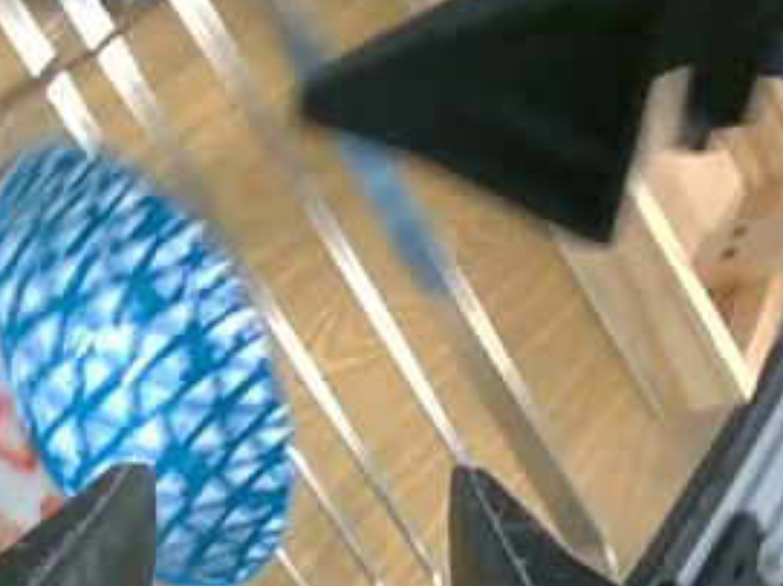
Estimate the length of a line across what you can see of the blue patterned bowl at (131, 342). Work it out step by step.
Physical span ≈ 11.9 cm
Edge pixels: (43, 148), (237, 583)
Apparent span = √((237 - 43)² + (583 - 148)²) = 476 px
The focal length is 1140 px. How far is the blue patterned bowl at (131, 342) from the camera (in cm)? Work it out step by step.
Depth = focal length · physical span / apparent span = 1140 · 11.9 / 476 = 28.5 cm
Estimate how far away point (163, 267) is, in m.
0.289
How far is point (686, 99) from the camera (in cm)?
24.4
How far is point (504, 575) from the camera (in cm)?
10.3
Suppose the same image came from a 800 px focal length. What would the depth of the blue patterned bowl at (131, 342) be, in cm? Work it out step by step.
Depth = focal length · physical span / apparent span = 800 · 11.9 / 476 = 20.0 cm
